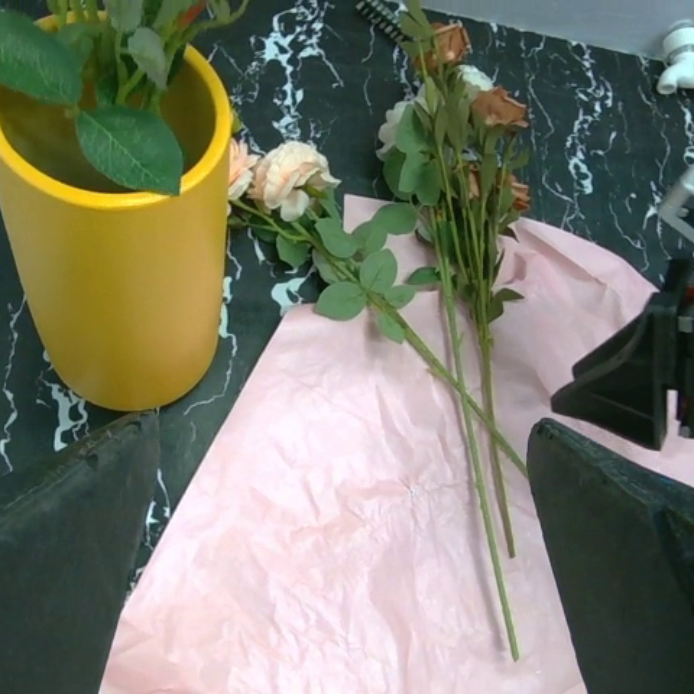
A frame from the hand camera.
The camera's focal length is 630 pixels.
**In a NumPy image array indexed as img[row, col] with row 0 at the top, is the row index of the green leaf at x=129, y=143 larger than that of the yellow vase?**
no

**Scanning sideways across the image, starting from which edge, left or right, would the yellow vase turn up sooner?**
left

